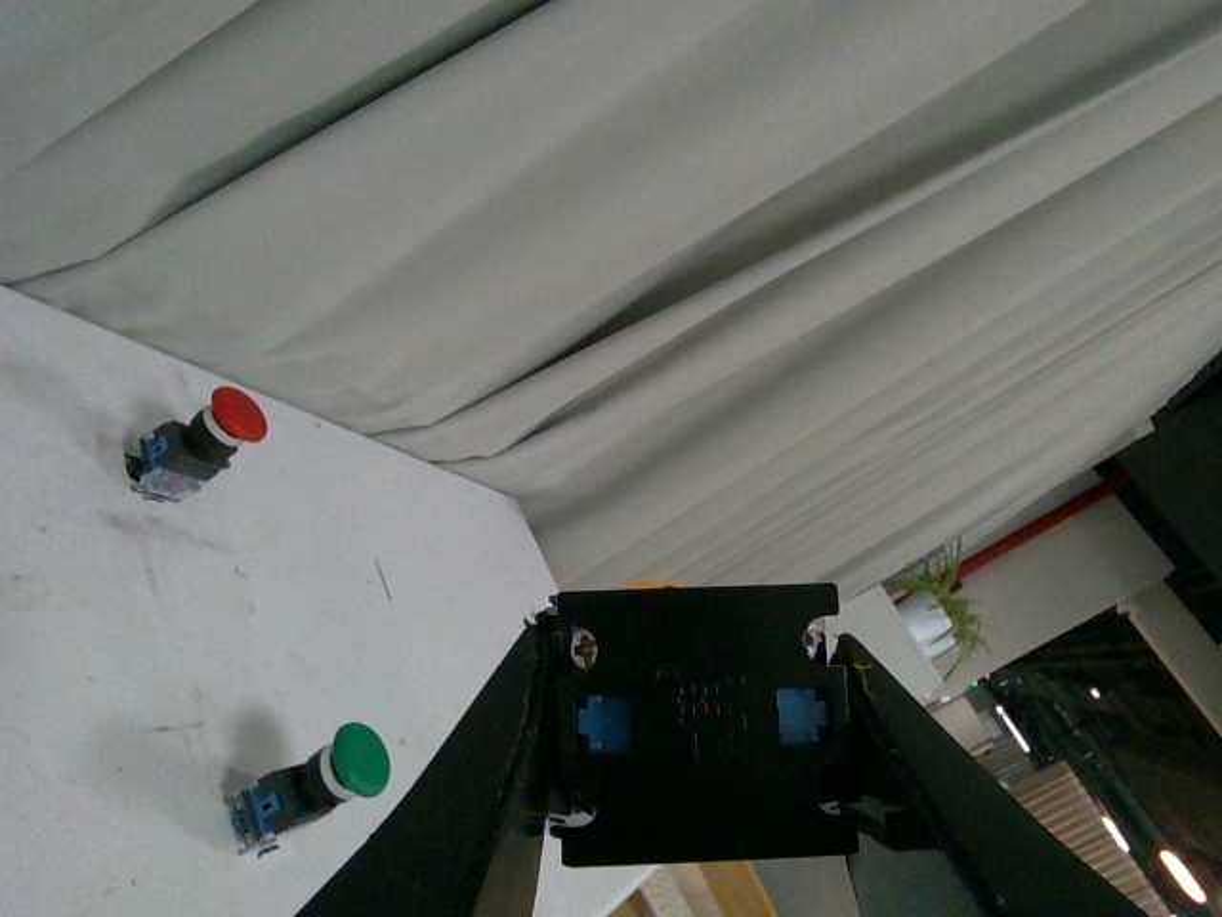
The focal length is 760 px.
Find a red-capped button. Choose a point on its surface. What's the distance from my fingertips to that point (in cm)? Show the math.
Where the fingertips would meet: at (678, 629), depth ≈ 10.2 cm
Red-capped button: at (235, 411), depth ≈ 44.7 cm
Forward = object depth - fingertip depth = 44.7 - 10.2 = 34.5 cm
Right of the fingertips ≈ -23.1 cm
Down from the fingertips ≈ -5.5 cm
Distance = √(forward² + right² + down²) = √(34.5² + (-23.1)² + (-5.5)²) = 41.9 cm
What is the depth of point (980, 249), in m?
0.884
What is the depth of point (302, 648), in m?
0.498
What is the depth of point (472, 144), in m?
0.460
